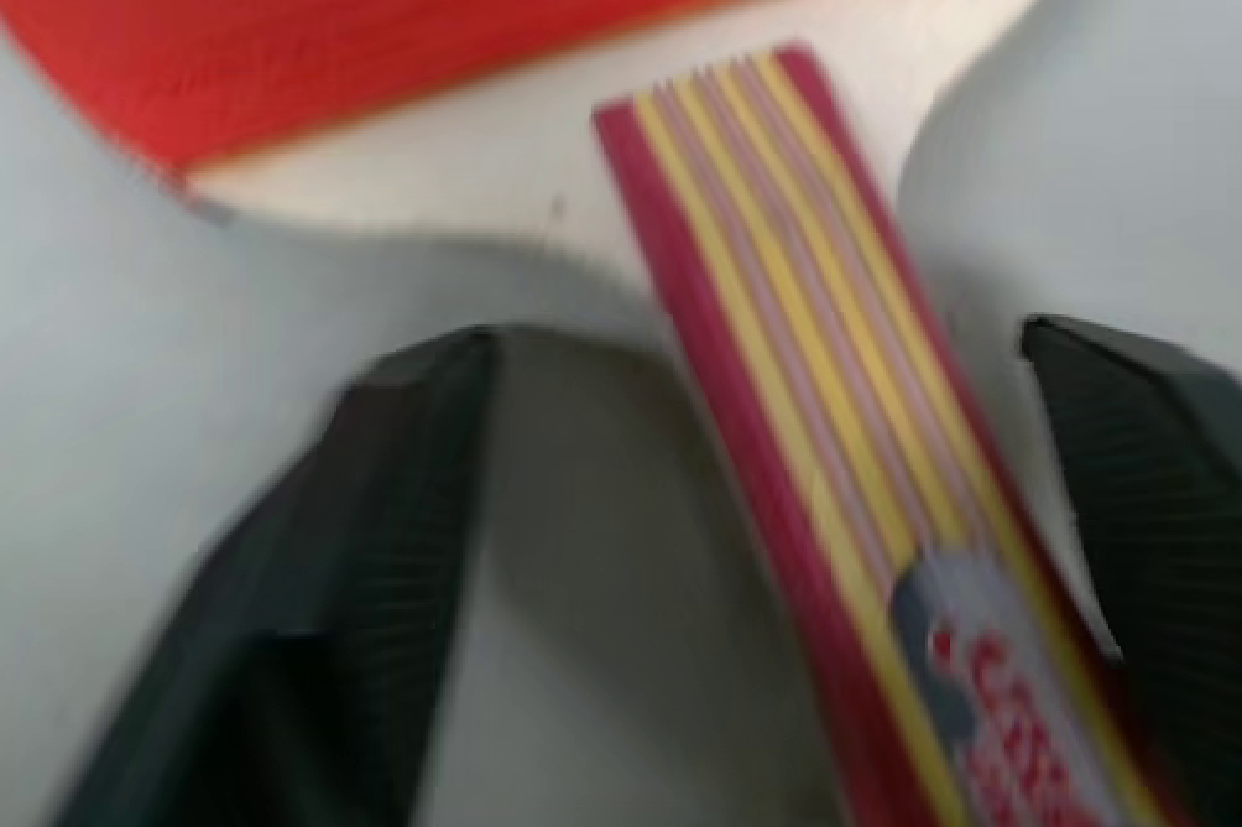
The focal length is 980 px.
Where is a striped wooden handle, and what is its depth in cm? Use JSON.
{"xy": [978, 729], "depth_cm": 7.6}
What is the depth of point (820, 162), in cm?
10.4
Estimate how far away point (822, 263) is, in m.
0.097
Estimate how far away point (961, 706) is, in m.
0.077
